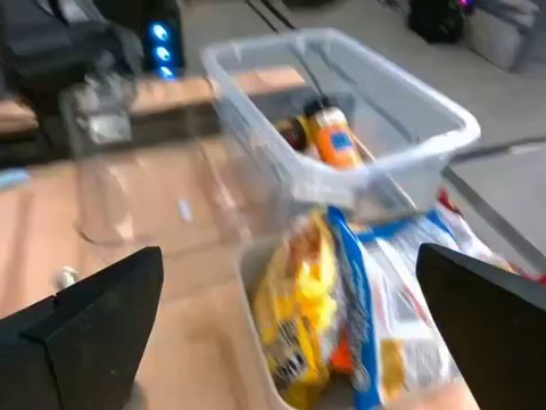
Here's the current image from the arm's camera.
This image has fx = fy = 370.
required lateral move for the bottle at column 330, row 132 = Right
gripper advance to level with the bottle at column 330, row 132 = 36.5cm
